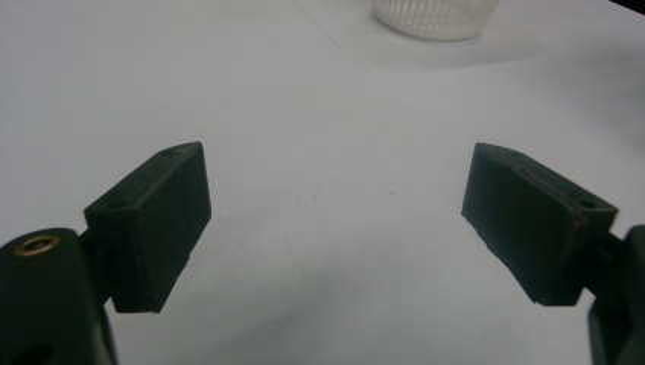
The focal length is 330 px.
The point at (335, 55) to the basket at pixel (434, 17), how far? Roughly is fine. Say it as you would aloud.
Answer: Eleven centimetres
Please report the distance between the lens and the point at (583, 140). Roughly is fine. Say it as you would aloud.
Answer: Twenty-four centimetres
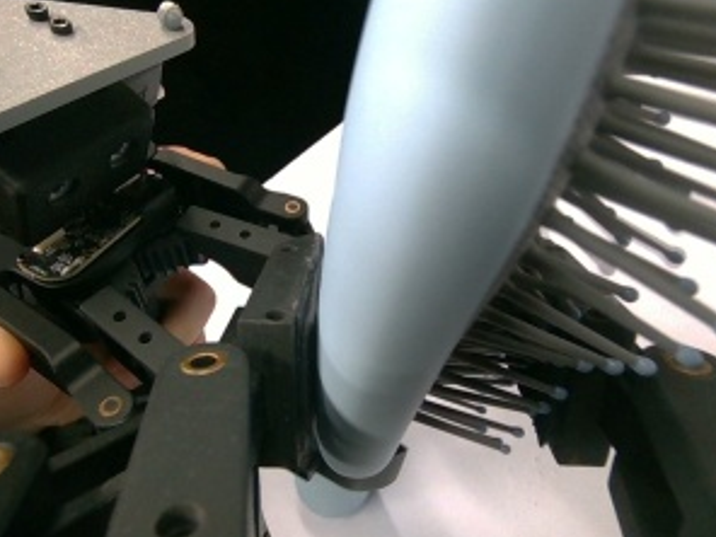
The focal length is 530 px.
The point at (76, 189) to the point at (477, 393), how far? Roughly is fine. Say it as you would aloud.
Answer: Twelve centimetres
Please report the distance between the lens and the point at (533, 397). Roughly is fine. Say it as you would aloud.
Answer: Nine centimetres
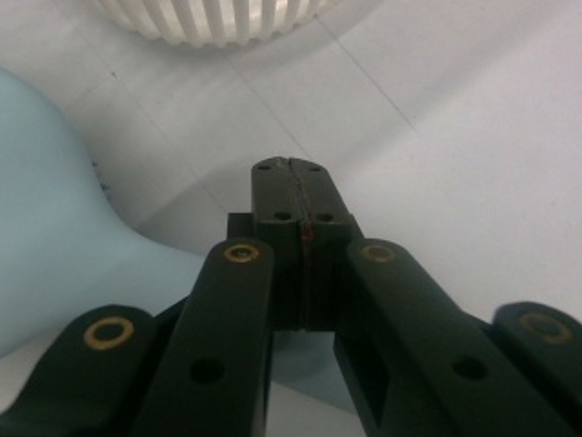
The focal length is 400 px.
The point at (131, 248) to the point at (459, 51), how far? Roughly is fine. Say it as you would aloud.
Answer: Eleven centimetres
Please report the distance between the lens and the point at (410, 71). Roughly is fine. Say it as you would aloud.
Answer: Thirteen centimetres
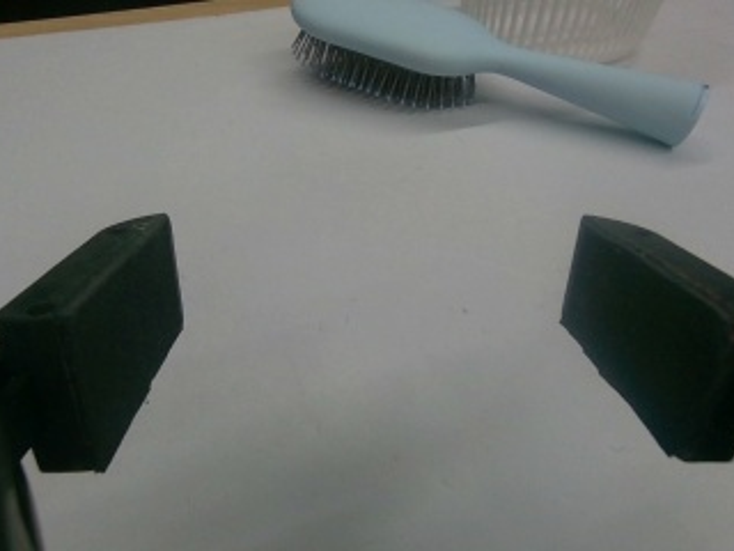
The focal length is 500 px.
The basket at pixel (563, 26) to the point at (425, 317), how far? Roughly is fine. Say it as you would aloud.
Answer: Twenty-two centimetres
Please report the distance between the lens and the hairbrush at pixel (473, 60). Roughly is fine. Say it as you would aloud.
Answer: Twenty-five centimetres
